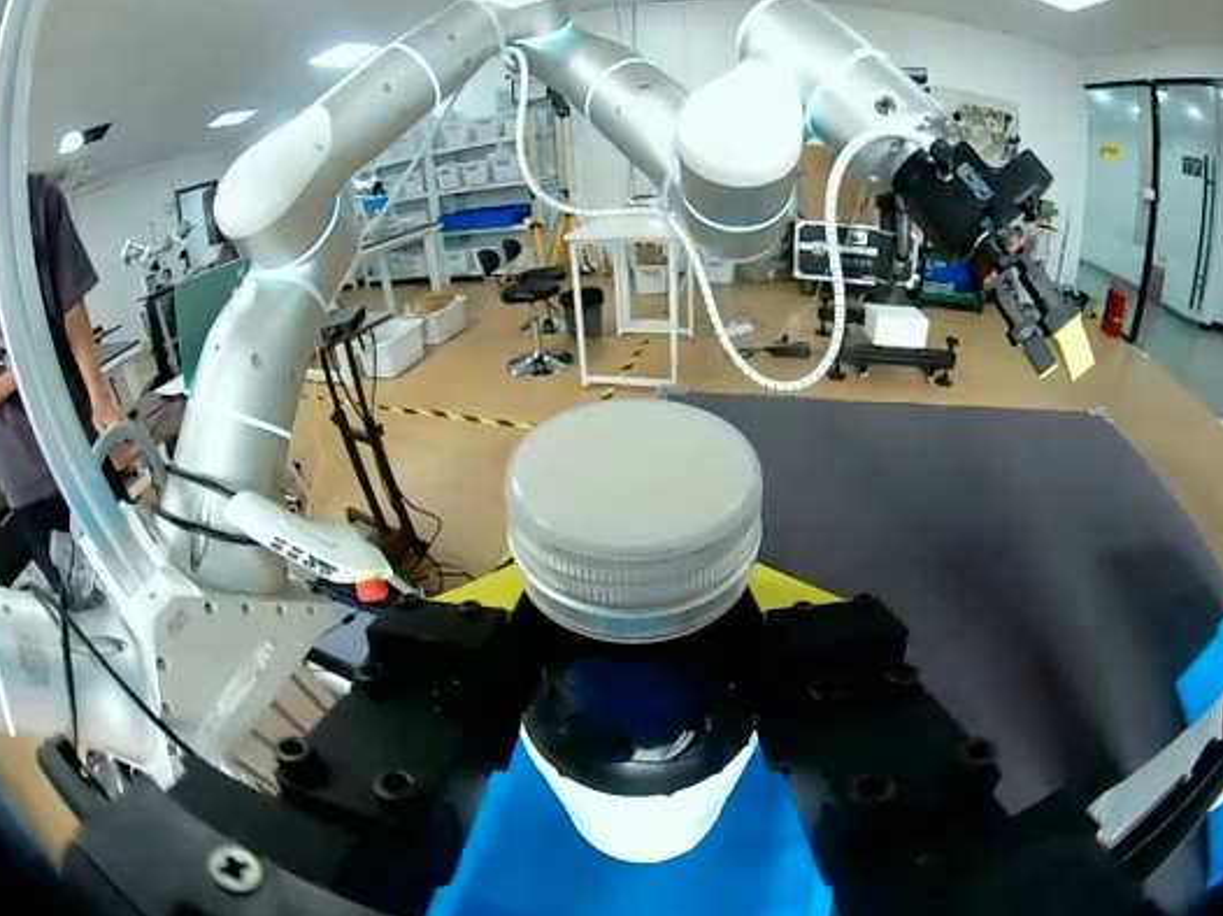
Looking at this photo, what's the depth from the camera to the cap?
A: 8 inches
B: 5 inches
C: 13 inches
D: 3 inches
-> D
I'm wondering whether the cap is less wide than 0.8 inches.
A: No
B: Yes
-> A
